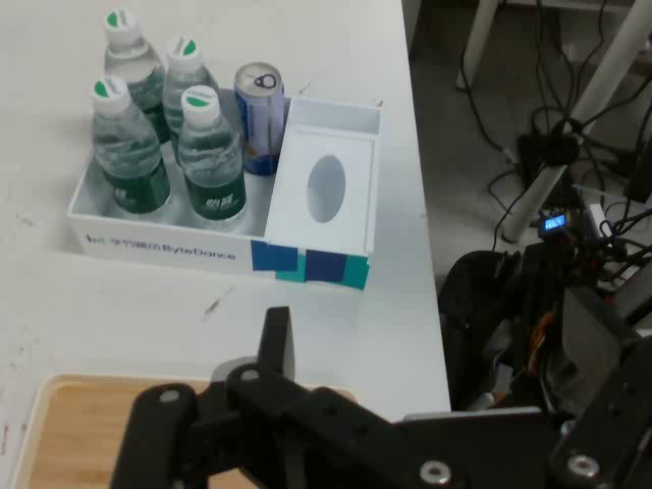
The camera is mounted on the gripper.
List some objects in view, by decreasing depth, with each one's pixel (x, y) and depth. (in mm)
blue beverage can: [259, 90]; 622 mm
white storage box: [312, 220]; 616 mm
clear plastic water bottle: [128, 56]; 595 mm
clear plastic water bottle: [126, 147]; 570 mm
clear plastic water bottle: [186, 68]; 567 mm
clear plastic water bottle: [210, 152]; 565 mm
wooden tray: [73, 436]; 559 mm

